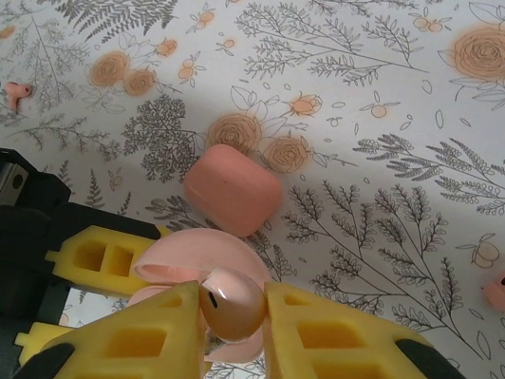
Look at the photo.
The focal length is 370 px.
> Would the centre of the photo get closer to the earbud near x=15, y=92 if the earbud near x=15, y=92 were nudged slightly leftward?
no
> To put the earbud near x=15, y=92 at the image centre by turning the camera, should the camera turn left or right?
left
